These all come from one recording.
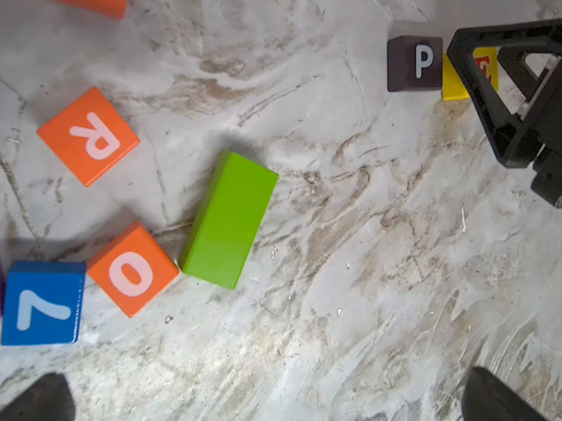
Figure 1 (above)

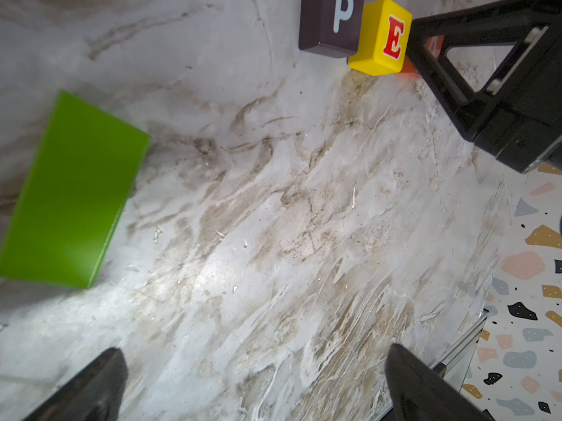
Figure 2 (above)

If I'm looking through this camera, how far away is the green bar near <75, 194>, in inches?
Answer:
About 3.5 in
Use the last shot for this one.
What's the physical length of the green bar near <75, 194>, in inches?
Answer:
About 2.3 in
